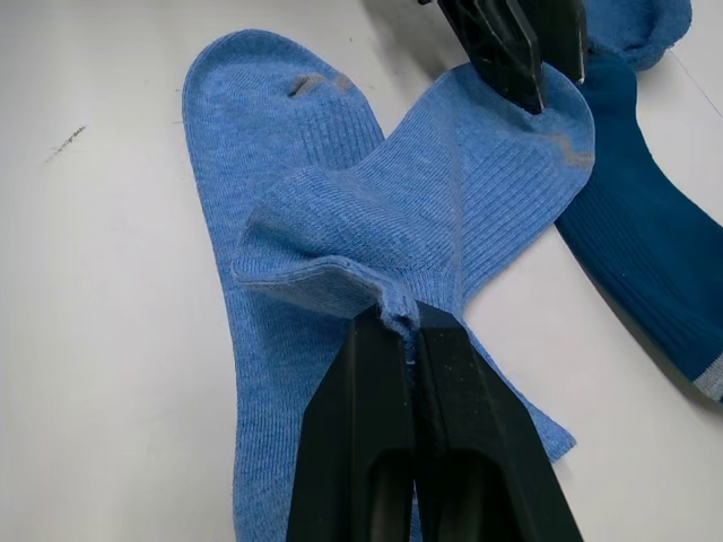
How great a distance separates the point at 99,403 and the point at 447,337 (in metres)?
0.104

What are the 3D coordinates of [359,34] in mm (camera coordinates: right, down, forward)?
(0, -117, 217)

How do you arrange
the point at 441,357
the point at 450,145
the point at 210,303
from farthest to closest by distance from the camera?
the point at 450,145 > the point at 210,303 > the point at 441,357

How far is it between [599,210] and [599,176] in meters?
0.020

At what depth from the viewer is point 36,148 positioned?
0.154 m

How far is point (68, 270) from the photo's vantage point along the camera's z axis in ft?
0.451

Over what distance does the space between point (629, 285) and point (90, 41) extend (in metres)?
0.244

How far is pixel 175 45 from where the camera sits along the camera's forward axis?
186 mm

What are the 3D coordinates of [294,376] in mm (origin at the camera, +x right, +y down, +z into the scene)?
(-19, 30, 125)

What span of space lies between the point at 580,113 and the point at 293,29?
14.0cm

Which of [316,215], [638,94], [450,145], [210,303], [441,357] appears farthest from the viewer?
[638,94]

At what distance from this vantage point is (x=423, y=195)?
141 millimetres

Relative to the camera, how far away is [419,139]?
167 mm

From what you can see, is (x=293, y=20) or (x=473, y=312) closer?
(x=473, y=312)

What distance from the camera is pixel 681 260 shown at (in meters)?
0.193

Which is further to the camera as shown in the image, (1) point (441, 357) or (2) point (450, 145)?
(2) point (450, 145)

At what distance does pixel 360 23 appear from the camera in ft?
0.726

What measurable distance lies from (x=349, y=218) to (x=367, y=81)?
0.119 metres

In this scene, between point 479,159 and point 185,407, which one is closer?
point 185,407

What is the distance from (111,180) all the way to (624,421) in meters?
0.203

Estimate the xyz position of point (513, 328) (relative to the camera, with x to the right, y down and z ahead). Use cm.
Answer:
(5.7, 2.2, 16.3)

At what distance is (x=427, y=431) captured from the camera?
0.063m

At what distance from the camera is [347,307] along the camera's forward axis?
10.8 centimetres
